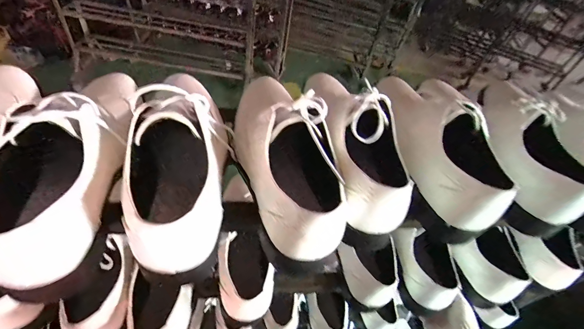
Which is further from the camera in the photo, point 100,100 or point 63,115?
point 100,100

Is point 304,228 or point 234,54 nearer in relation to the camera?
point 304,228

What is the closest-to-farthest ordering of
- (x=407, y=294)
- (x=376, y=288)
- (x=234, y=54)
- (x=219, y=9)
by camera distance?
(x=376, y=288), (x=407, y=294), (x=219, y=9), (x=234, y=54)

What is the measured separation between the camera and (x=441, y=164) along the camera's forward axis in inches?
13.00

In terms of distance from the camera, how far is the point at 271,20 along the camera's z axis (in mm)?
2451

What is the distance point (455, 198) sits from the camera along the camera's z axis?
1.040 ft

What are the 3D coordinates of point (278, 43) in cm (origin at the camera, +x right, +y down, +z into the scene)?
(-11.8, -103.4, 259.1)

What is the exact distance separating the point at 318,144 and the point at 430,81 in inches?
13.56

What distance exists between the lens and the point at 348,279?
1.629 feet

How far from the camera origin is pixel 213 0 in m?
2.179

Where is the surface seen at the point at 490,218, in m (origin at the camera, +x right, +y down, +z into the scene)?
(0.203, 0.055, 0.309)

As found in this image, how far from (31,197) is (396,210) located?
0.348 meters

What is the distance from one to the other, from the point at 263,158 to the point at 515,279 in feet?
1.556

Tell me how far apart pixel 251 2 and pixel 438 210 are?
218.4 centimetres

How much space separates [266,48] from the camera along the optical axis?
2575 millimetres

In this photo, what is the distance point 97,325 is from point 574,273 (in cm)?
73.4

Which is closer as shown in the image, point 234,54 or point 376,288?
point 376,288

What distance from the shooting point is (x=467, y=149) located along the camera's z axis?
35.0cm

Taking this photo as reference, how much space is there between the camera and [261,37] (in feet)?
8.378

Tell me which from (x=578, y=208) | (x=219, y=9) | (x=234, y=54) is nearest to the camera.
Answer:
(x=578, y=208)

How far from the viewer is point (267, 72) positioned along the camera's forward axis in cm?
269.0

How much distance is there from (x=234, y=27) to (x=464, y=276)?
7.805 feet

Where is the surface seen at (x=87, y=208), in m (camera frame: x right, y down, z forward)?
(-0.167, 0.036, 0.246)
